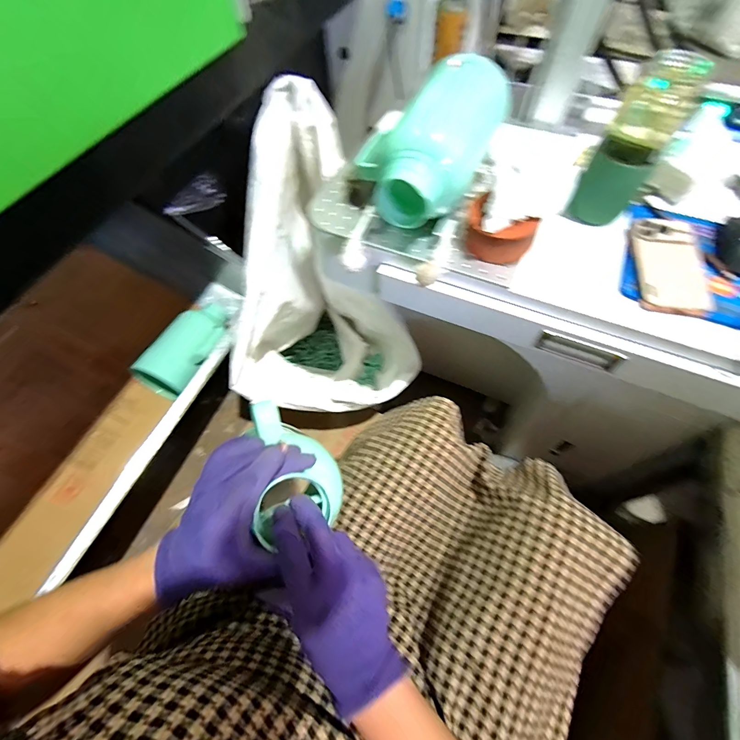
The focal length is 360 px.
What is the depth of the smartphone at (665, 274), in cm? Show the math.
Edges: (659, 219), (678, 314)
Physical size parallel to the image plane ≈ 13.4 cm
Apparent size = √((678 - 659)² + (314 - 219)²) = 97 px
Distance = focal length × physical size / apparent size = 360 × 13.4 / 97 = 49.7 cm
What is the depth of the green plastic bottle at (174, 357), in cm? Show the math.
Edges: (216, 303), (150, 388)
Physical size parallel to the image plane ≈ 25.7 cm
Apparent size = √((216 - 150)² + (388 - 303)²) = 108 px
Distance = focal length × physical size / apparent size = 360 × 25.7 / 108 = 85.7 cm
